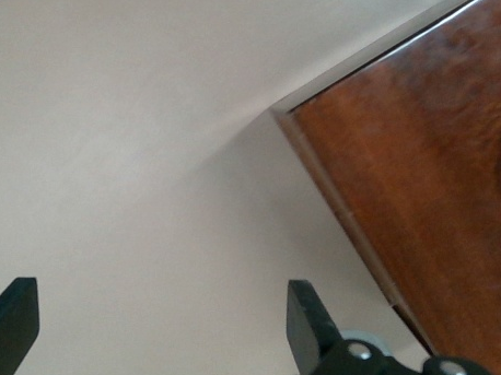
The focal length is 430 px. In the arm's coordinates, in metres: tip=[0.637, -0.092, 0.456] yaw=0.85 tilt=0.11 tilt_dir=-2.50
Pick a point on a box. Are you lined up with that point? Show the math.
Box: at (438, 204)
Where the gripper would land: (218, 164)
Gap right in the image ≈ 0.215 m
Gap up in the image ≈ -0.015 m
Image right, in the arm's axes = (cos(yaw), sin(yaw)) = (cos(0.85), sin(0.85)) = (0.660, 0.751)
Image up, in the arm's axes = (-sin(yaw), cos(yaw)) = (-0.751, 0.660)
Move = gap right * image right + gap up * image up = 0.215 * (0.660, 0.751) + (-0.015) * (-0.751, 0.660) = (0.153, 0.152) m
New position = tip + move = (0.637, -0.092) + (0.153, 0.152) = (0.790, 0.060) m
Distance to move = sqrt(0.153^2 + 0.152^2) = 0.216 m
Lined up (within 0.02 m)? 0.216 >= 0.02, so no
